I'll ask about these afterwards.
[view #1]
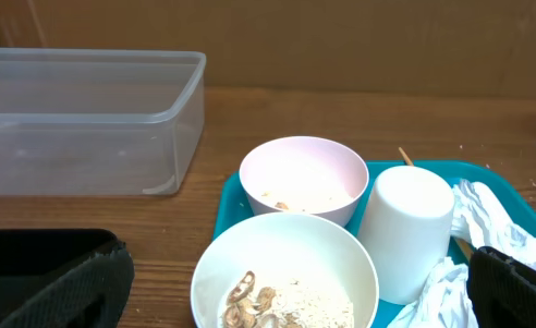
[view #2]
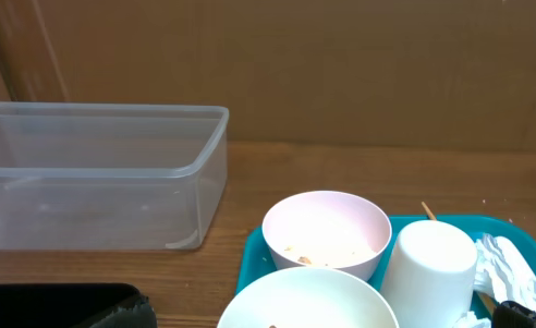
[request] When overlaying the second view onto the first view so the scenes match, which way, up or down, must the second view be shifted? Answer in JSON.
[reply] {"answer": "up"}
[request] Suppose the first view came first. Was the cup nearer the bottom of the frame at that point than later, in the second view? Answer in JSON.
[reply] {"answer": "no"}
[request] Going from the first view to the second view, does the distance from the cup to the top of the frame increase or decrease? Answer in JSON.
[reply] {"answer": "increase"}
